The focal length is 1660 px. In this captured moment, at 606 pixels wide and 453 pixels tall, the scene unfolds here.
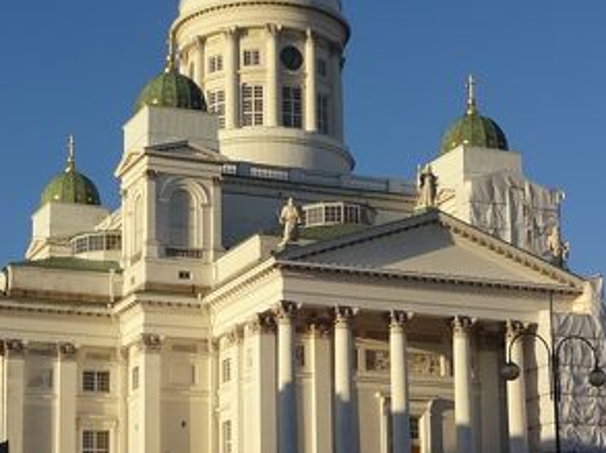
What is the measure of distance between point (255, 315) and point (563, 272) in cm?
1402

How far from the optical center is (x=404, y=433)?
66642 millimetres

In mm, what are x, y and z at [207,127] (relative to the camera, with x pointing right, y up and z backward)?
(-4517, 4704, -78949)

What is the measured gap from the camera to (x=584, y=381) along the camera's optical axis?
246 ft

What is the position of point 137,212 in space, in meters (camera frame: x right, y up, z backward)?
(-7.41, 0.65, -74.32)

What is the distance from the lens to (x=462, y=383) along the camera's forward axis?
6898cm

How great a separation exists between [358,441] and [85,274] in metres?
15.2

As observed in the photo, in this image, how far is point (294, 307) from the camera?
66823 millimetres

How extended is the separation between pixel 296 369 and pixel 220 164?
40.7 feet

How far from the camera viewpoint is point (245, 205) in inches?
3110

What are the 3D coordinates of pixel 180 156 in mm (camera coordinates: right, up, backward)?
(-5456, 3139, -74291)

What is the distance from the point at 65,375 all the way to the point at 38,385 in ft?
4.16

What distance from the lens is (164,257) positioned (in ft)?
239

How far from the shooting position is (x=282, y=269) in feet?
218

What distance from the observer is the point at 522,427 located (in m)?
71.2

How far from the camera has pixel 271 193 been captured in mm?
79738

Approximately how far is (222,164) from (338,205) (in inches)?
224

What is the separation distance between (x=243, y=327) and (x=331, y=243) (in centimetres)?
537
